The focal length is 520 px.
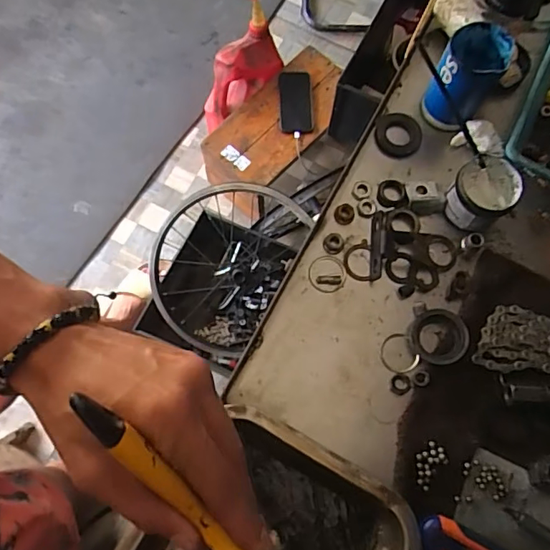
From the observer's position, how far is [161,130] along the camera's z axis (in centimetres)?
153.2

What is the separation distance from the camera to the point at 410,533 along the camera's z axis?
37.2 cm

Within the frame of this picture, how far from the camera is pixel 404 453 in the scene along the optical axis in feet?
1.382

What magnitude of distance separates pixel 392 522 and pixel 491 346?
16.8 centimetres

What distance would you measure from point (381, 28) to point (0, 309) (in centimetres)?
67.4

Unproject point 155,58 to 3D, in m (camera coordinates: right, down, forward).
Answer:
(-0.375, -0.681, 1.634)

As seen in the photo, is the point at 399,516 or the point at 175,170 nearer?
the point at 399,516

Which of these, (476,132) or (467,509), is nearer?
(467,509)

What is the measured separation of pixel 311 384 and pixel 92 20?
1629 millimetres

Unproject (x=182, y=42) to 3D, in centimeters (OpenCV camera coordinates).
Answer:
(-28.8, -72.8, 162.9)

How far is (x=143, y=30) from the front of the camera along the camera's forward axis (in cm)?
164.7

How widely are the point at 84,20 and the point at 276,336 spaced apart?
1.591 meters

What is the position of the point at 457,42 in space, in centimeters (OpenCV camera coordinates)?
(16.0, -20.4, 45.6)

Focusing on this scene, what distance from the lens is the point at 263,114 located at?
129.7cm

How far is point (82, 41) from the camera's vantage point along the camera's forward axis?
5.379 feet

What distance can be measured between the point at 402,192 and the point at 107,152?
119.0 centimetres

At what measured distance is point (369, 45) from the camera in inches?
29.22

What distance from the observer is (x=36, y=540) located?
0.488 meters

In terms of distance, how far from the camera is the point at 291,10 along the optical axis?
1689mm

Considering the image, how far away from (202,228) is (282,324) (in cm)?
70.4

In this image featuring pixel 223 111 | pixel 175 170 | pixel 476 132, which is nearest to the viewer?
pixel 476 132

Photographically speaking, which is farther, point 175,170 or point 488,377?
point 175,170

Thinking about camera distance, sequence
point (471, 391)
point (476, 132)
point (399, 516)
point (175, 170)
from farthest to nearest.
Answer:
point (175, 170) → point (476, 132) → point (471, 391) → point (399, 516)
